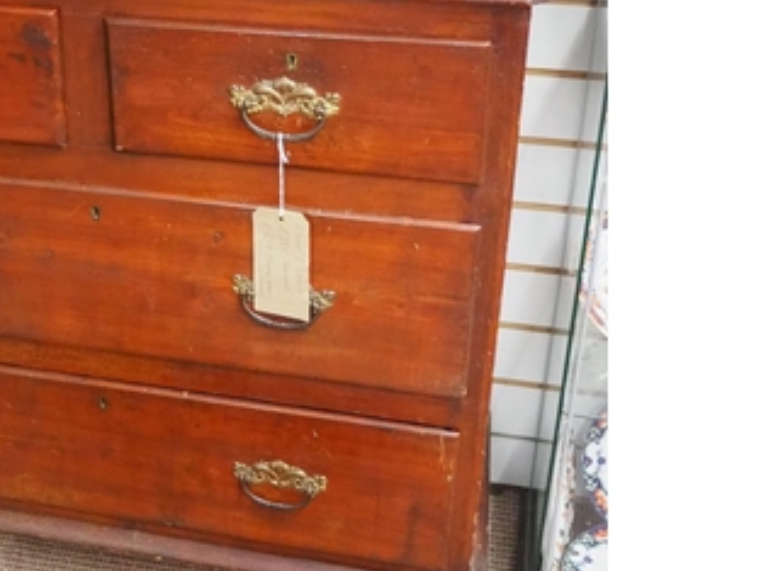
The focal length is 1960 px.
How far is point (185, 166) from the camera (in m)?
2.182
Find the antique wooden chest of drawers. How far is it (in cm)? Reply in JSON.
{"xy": [122, 236], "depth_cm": 224.4}
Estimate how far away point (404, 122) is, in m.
2.076
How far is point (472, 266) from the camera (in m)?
2.137
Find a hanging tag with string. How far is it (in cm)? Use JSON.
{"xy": [280, 253], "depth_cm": 218.5}
